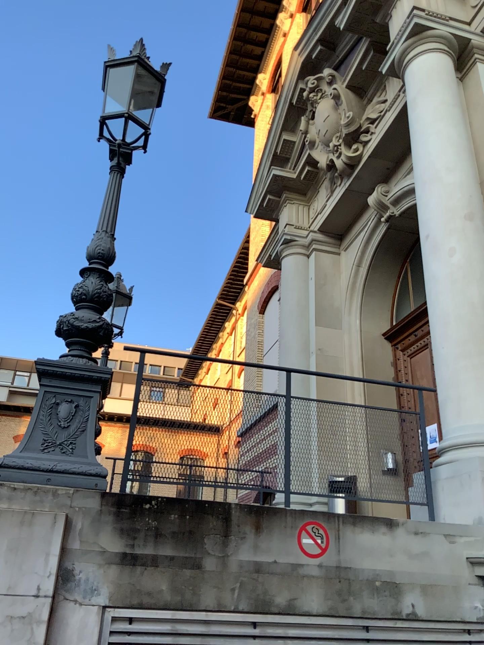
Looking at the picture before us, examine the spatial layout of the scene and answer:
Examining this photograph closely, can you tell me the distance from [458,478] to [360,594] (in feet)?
3.97

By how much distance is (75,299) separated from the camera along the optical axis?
3547 millimetres

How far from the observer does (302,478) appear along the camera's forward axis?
12.0ft

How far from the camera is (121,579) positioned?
275 centimetres

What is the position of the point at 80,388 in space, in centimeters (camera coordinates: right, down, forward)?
(-99, 45, 330)

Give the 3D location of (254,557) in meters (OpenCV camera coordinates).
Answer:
(0.08, 1.34, 2.96)

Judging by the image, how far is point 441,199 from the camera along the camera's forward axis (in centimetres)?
488

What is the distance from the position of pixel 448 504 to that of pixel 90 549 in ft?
8.11

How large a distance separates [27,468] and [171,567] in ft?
3.09

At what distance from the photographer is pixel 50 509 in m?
2.74

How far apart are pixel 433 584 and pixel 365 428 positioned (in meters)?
1.08

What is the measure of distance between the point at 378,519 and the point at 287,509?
585mm

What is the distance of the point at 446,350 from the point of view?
14.3 ft

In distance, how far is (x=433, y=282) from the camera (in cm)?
465

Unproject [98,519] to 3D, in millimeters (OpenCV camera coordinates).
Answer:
(-757, 1079, 2828)

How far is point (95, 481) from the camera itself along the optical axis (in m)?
2.98

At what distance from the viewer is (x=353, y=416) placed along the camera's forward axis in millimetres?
3865
